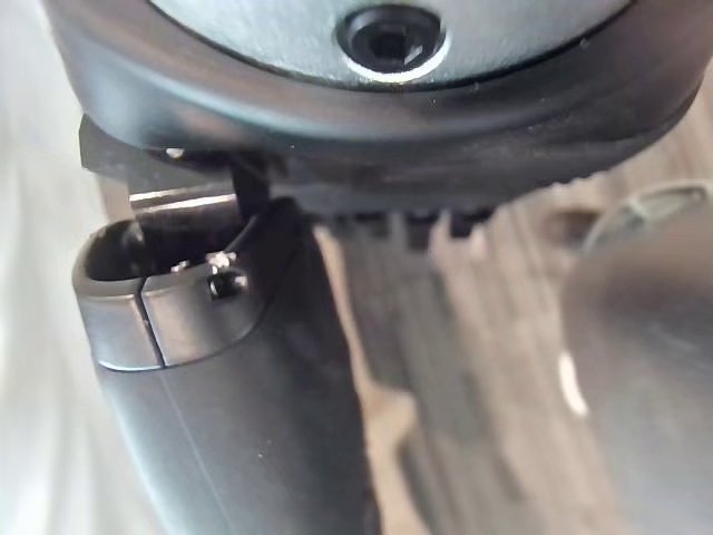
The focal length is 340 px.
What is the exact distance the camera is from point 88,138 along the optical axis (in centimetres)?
5.7

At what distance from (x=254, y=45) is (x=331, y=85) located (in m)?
0.010

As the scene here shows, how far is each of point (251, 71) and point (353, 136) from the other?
0.016 m

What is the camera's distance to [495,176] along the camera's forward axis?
6.4 cm

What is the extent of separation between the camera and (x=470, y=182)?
0.067m

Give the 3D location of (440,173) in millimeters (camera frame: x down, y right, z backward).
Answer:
(-19, 14, -63)

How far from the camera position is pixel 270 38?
4.1 centimetres

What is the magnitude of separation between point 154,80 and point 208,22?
10 millimetres

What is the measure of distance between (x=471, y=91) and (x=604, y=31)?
0.060 feet

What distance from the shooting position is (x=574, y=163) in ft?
0.194

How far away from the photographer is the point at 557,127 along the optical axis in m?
0.051

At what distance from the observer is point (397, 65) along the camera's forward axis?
0.045 m

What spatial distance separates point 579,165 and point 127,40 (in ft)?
0.230

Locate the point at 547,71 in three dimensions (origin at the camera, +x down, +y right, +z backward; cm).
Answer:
(-2.8, 2.5, -4.6)

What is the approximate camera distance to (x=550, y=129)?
0.051 m

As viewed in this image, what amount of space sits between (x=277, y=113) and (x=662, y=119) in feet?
0.194

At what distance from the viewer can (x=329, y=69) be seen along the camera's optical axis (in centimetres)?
4.4

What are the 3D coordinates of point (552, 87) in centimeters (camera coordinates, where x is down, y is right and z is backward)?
(-2.6, 2.6, -4.7)
